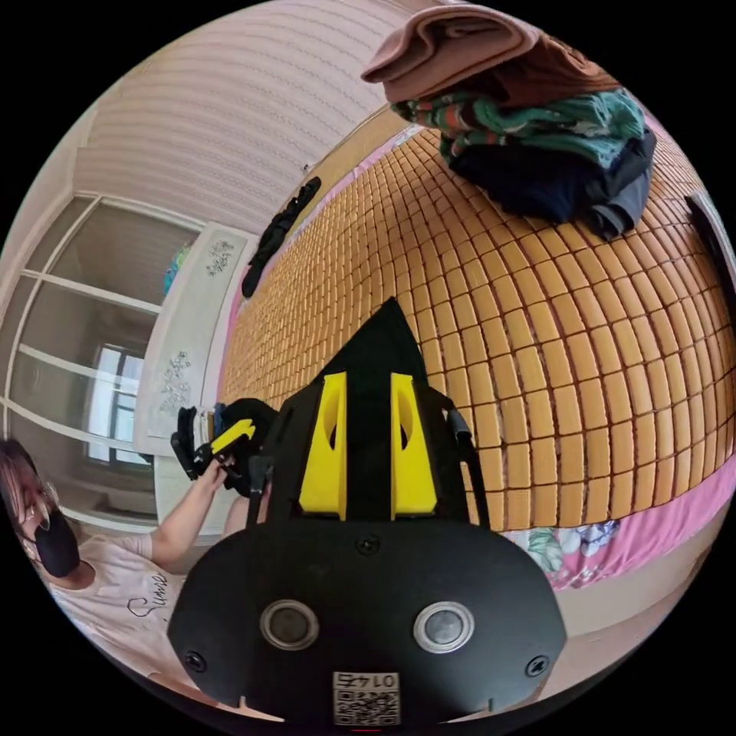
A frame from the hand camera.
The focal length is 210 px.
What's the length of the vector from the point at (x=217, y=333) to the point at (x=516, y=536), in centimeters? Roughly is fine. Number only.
156

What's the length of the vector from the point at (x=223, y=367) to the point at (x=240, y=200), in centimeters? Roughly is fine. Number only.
129

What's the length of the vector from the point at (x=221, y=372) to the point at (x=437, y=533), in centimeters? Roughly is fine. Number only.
135

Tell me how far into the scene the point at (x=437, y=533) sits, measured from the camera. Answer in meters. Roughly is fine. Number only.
0.04

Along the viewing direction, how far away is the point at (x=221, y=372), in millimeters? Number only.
1076

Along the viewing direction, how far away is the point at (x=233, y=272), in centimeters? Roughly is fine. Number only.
129

